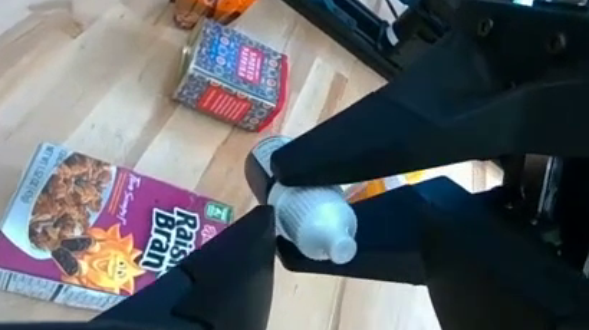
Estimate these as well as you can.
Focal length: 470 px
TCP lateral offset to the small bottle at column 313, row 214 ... 1.1 cm left.
